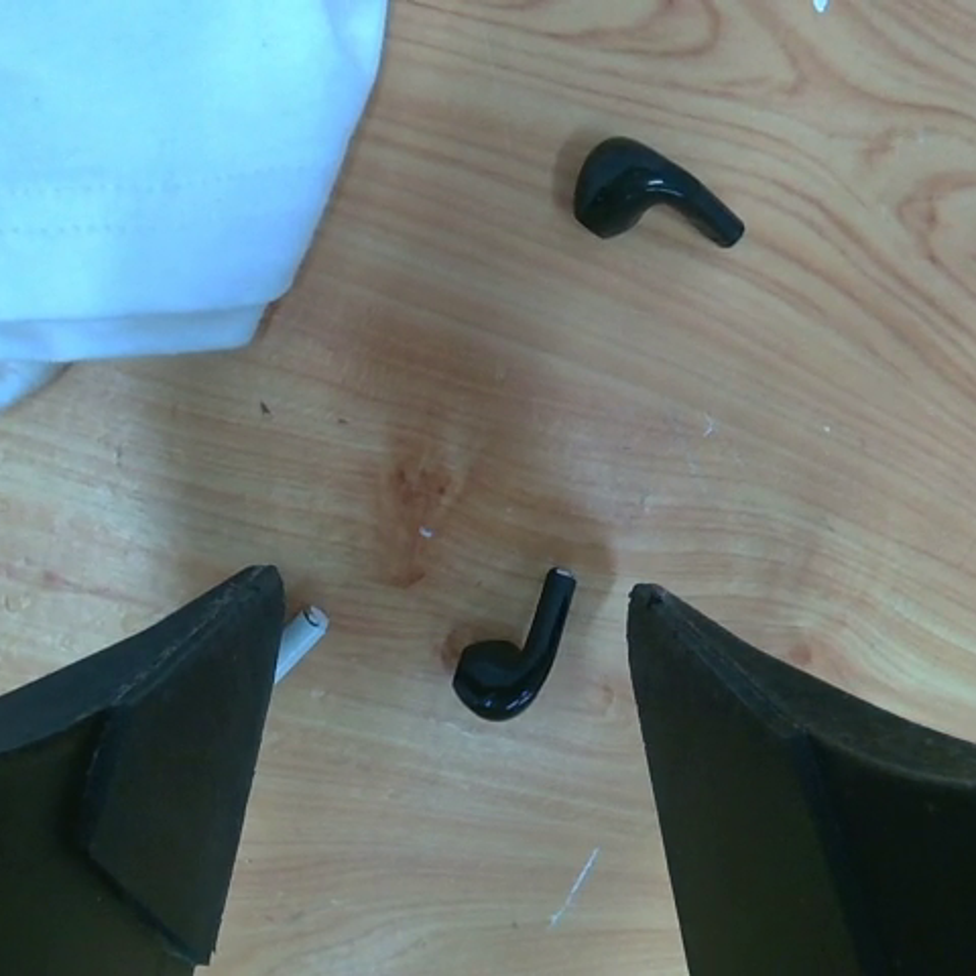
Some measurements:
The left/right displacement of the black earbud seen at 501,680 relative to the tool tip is 0.01 m right.
